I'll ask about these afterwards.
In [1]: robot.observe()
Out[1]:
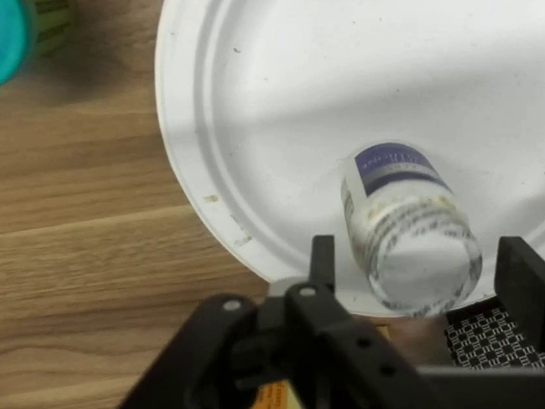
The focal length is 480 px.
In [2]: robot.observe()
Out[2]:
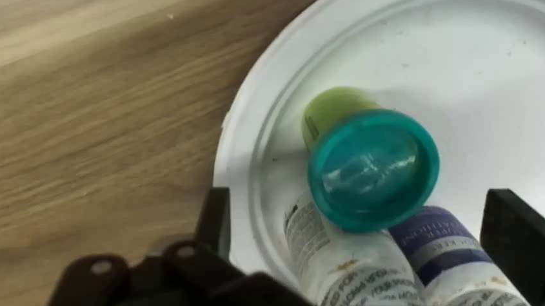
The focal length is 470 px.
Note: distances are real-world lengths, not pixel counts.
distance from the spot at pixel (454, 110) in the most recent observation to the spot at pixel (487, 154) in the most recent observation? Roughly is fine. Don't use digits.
Three centimetres.
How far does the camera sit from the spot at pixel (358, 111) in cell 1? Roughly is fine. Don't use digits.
Twenty-two centimetres.
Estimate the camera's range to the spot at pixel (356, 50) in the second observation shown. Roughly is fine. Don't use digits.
Twenty-one centimetres.
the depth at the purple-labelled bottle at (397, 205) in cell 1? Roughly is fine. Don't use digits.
Sixteen centimetres.
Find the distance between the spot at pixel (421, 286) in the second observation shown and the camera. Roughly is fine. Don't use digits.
Twenty-one centimetres.
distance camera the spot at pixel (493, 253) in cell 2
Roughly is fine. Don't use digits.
Fifteen centimetres.
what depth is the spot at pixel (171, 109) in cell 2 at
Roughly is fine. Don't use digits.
Twenty-two centimetres.
